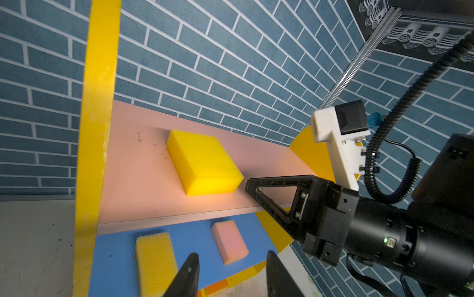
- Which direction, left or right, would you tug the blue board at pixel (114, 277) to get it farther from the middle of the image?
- left
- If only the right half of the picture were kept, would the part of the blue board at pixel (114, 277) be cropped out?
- yes
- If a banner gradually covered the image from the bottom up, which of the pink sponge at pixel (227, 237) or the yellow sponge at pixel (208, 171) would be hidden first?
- the pink sponge
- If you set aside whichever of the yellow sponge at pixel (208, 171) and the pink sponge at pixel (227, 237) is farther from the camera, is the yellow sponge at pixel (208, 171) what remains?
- yes
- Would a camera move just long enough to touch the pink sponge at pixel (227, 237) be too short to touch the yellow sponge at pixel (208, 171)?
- no
